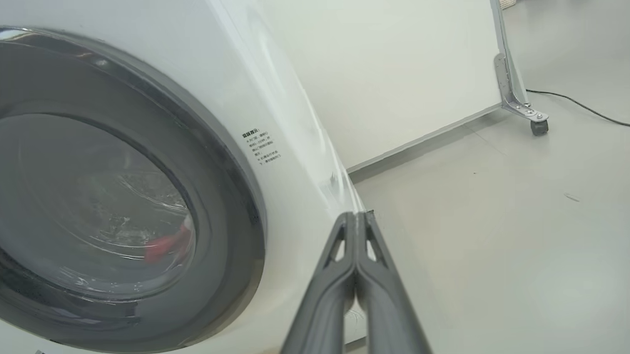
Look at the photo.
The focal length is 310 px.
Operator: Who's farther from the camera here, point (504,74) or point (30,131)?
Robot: Point (504,74).
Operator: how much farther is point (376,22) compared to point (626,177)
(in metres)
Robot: 0.312 meters.
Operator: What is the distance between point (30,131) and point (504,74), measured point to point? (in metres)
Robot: 1.074 meters.
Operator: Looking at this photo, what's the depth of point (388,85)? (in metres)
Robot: 0.933 meters.
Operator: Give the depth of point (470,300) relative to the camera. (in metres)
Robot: 0.505 meters.
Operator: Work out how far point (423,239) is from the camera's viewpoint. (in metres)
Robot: 0.694 meters.
